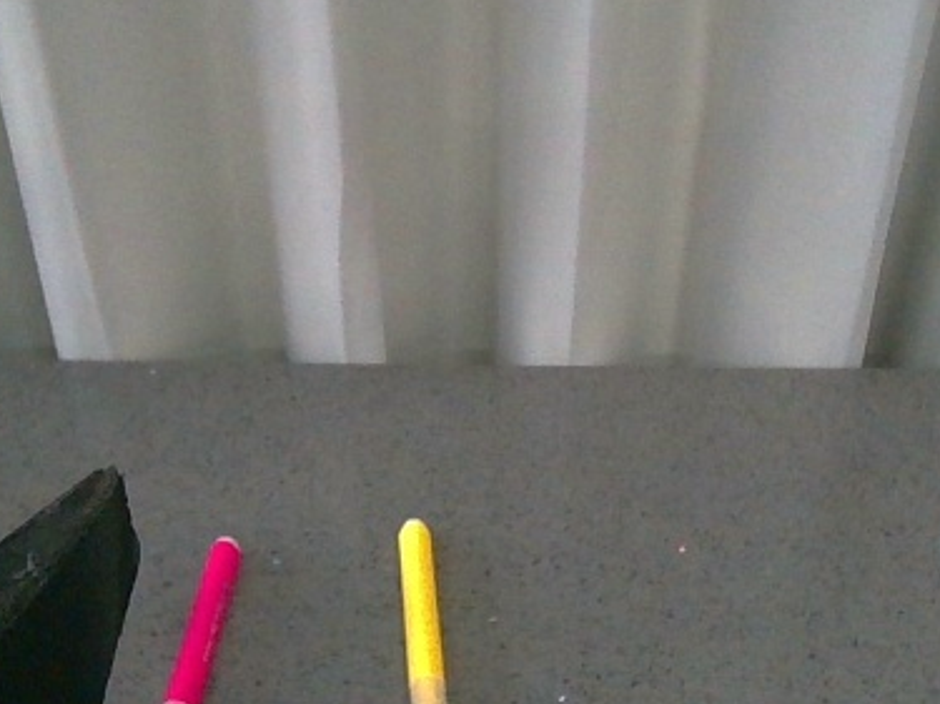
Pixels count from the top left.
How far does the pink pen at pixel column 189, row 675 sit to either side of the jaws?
left 11.7 cm
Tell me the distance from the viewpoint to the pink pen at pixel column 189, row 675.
42.3 cm
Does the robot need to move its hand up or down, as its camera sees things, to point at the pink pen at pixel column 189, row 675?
down
